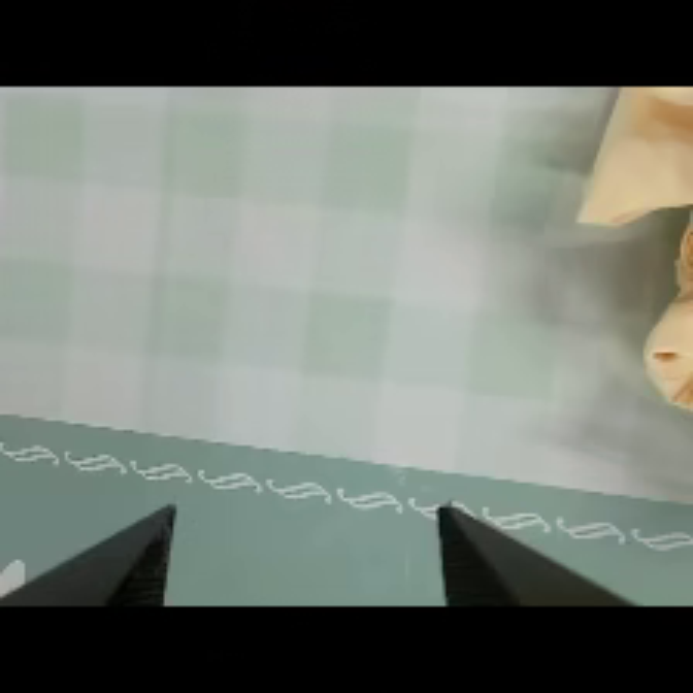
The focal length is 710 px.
[request] Please determine whether the point at (533, 443) is closer to the camera than the point at (505, 580).
[1] Yes [2] No
[reply] [2] No
[request] Depth ordering question: the point at (443, 530) in front of the point at (230, 301) relative to the camera?
[1] No [2] Yes
[reply] [2] Yes
[request] Estimate the camera's range to the point at (32, 221).
[1] 67.1 centimeters [2] 19.0 centimeters [3] 35.7 centimeters
[reply] [3] 35.7 centimeters
[request] Compute the norm of the vector from the point at (663, 406) to the point at (230, 301).
[1] 21.2 centimeters [2] 45.7 centimeters
[reply] [1] 21.2 centimeters
[request] I'd like to know the distance between the point at (32, 221) and the point at (533, 443).
[1] 72.5 centimeters [2] 118.5 centimeters [3] 27.1 centimeters [4] 44.3 centimeters
[reply] [3] 27.1 centimeters
[request] Need depth of the point at (663, 406) from the camera.
[1] 33.3 centimeters [2] 47.4 centimeters
[reply] [1] 33.3 centimeters
[request] From the camera, how far is the point at (109, 180)?
[1] 6.4 centimeters [2] 19.8 centimeters [3] 35.0 centimeters [4] 11.2 centimeters
[reply] [3] 35.0 centimeters
